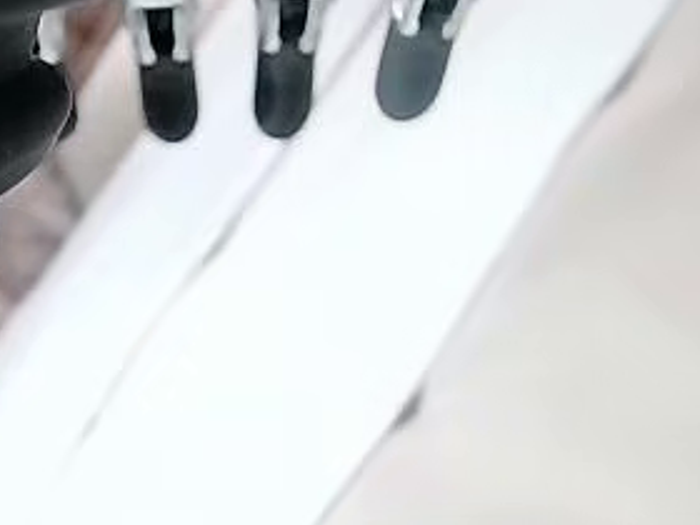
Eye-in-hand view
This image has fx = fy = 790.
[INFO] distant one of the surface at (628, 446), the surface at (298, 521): the surface at (298, 521)
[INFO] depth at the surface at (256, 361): 54.5 centimetres
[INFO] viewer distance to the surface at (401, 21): 17.2 centimetres
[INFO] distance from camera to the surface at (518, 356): 40.9 centimetres
